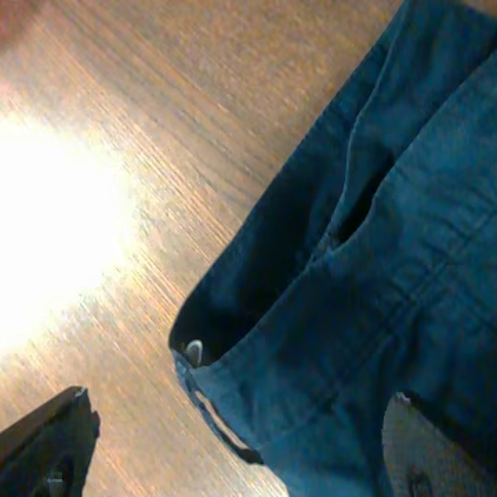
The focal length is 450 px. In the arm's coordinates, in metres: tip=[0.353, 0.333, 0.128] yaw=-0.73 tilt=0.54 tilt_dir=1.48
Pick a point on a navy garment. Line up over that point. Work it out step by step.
Navy garment: at (450, 267)
Where the gripper would land: (315, 332)
Error right in the image ≈ 0.051 m
Error up in the image ≈ 0.027 m
Image right, in the arm's axes = (cos(yaw), sin(yaw)) = (cos(-0.73), sin(-0.73)) = (0.745, -0.667)
Image up, in the arm's axes = (-sin(yaw), cos(yaw)) = (0.667, 0.745)
Move = error right × image right + error up × image up = 0.051 × (0.745, -0.667) + 0.027 × (0.667, 0.745) = (0.056, -0.014) m
Goal = tip + move = (0.353, 0.333) + (0.056, -0.014) = (0.409, 0.319) m
Distance to move = √(0.056² + (-0.014)²) = 0.058 m
Lined up to begin with (within 0.02 m)? 0.058 ≥ 0.02, so no
